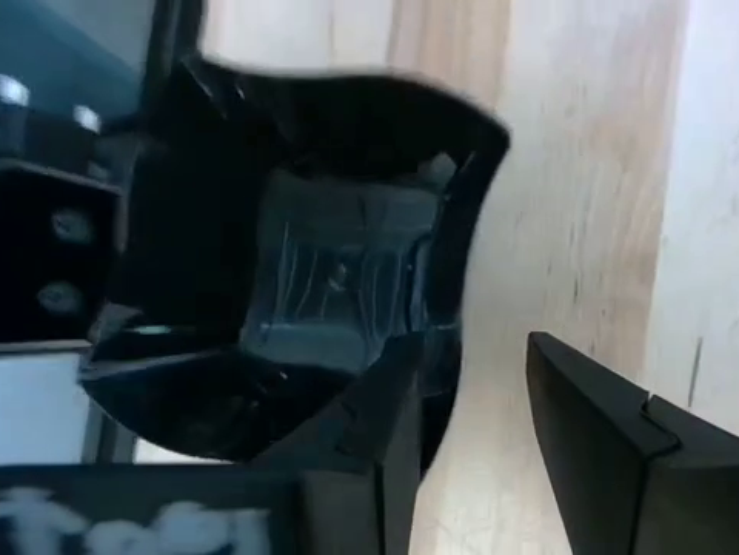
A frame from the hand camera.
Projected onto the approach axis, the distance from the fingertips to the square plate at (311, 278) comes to 4 cm.
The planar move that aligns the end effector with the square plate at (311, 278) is 5 cm to the left and 1 cm up.
